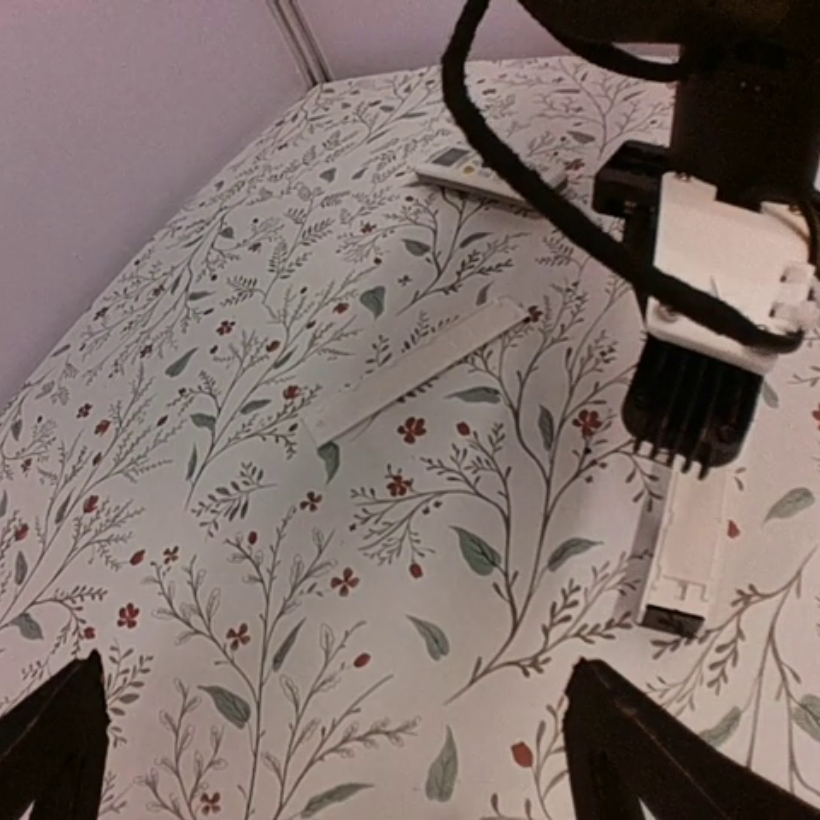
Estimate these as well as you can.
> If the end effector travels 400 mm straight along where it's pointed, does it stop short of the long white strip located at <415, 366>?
no
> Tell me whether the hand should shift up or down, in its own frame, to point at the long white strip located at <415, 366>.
down
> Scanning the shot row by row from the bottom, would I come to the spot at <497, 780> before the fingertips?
yes
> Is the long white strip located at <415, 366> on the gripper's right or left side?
right
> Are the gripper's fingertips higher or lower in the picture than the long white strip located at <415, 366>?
lower
